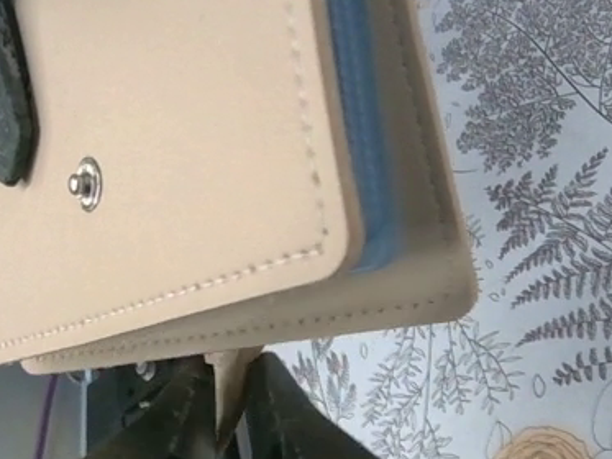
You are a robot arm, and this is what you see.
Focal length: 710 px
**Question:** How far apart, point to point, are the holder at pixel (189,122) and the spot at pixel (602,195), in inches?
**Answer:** approx. 9.7 inches

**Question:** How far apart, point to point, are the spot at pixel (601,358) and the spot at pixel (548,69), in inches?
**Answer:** approx. 5.9 inches

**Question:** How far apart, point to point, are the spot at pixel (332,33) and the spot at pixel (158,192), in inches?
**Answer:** approx. 1.4 inches

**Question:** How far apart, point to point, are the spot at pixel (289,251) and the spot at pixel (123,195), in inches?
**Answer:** approx. 1.4 inches

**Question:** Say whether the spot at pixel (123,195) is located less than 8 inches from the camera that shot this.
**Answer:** yes

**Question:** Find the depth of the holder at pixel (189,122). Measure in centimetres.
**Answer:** approx. 9.7 centimetres

